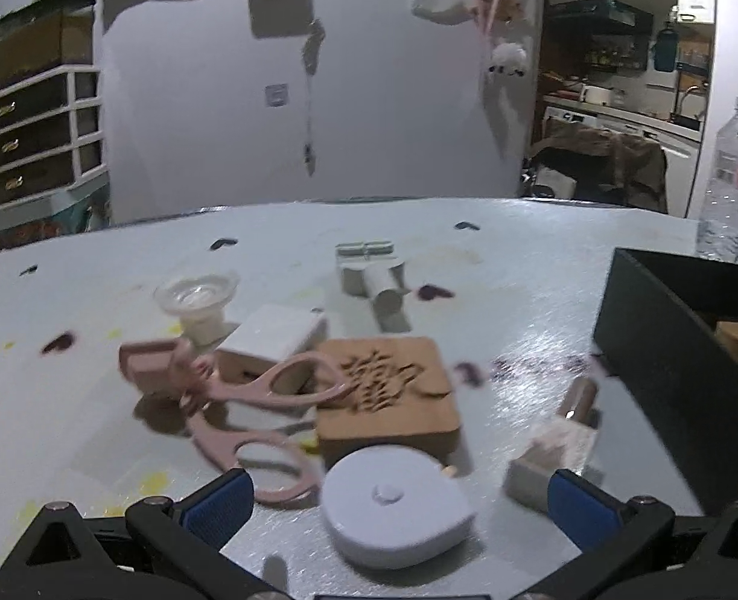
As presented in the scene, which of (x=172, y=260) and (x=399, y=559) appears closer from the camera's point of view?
(x=399, y=559)

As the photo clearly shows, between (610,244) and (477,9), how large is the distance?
0.843 metres

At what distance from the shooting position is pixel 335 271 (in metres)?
0.373

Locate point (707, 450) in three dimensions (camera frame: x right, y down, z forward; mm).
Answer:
(156, 64, 157)

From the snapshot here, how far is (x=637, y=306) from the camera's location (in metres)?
0.227

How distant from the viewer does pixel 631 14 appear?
2.106 meters

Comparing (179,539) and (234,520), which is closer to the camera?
(179,539)

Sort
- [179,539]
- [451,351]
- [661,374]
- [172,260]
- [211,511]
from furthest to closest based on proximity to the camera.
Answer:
[172,260]
[451,351]
[661,374]
[211,511]
[179,539]

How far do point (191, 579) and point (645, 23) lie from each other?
3.340 metres

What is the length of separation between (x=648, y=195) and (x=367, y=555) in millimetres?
1329

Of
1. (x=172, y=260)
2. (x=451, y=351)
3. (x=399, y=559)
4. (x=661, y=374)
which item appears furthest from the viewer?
(x=172, y=260)

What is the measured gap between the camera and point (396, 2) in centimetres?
94.4

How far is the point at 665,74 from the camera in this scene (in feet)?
7.003

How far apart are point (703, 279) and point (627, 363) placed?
0.108 m

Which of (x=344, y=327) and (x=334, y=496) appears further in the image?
(x=344, y=327)

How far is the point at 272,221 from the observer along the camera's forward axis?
49.1cm

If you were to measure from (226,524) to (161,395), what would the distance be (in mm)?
121

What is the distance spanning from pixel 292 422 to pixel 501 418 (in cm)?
10.5

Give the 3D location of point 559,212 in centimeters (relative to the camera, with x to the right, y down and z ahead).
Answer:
(24.6, -12.2, 55.0)

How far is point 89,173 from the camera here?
0.916m

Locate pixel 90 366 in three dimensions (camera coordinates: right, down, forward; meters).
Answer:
(-0.184, 0.037, 0.255)

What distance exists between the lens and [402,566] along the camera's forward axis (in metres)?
0.139

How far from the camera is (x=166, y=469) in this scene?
0.604 feet
